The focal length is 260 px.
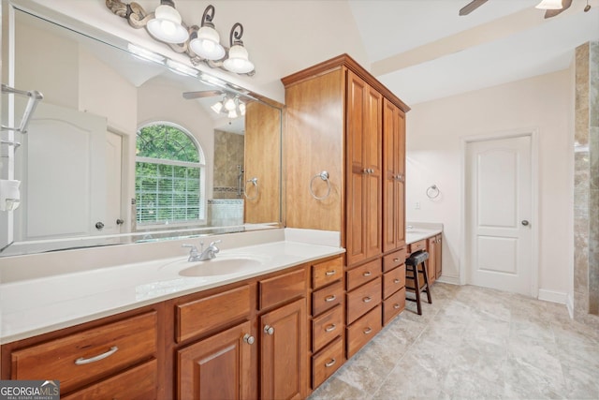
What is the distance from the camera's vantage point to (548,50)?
2.66 m

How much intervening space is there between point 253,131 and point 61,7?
3.71 ft

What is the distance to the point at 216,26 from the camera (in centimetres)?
167

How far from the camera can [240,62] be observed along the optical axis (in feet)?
5.57

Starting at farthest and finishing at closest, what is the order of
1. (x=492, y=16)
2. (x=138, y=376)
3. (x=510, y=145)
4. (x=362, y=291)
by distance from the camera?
(x=510, y=145) → (x=492, y=16) → (x=362, y=291) → (x=138, y=376)

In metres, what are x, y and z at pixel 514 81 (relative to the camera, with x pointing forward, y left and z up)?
(3.32, -2.74, 1.50)

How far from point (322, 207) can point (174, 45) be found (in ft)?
4.35

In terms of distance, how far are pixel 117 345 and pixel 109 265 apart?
0.57m

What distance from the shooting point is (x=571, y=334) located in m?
2.31

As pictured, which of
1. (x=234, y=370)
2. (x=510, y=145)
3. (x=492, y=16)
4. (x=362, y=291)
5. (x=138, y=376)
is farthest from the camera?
(x=510, y=145)

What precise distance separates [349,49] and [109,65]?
235cm

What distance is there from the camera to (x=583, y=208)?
2.54 m

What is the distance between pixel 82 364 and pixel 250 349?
0.63 m

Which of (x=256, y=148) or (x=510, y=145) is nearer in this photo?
(x=256, y=148)

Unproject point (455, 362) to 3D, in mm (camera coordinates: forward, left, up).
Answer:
(1929, -1153, -1205)

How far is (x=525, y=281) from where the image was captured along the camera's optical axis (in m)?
3.29

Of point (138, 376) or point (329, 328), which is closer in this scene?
point (138, 376)

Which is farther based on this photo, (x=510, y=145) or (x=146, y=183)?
(x=510, y=145)

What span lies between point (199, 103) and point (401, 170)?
1.89 metres

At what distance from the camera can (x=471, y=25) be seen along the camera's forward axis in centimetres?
264

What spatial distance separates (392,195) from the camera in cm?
239

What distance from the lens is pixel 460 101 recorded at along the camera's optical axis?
3680mm

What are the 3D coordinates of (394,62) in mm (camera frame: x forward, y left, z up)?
(3154, -1150, 1665)
